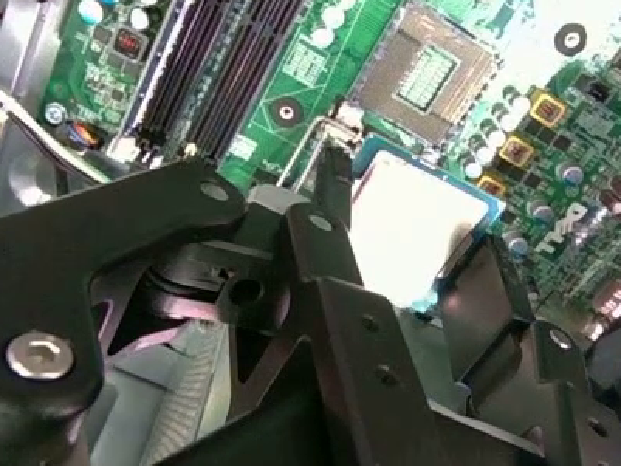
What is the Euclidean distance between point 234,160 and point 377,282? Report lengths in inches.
4.2 in

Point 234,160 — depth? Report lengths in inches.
9.5 in

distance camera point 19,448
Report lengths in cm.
6.3 cm

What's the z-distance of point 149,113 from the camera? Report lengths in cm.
22.3 cm

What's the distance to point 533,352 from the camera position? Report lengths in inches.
4.4 in

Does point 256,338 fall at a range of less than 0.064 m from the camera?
no

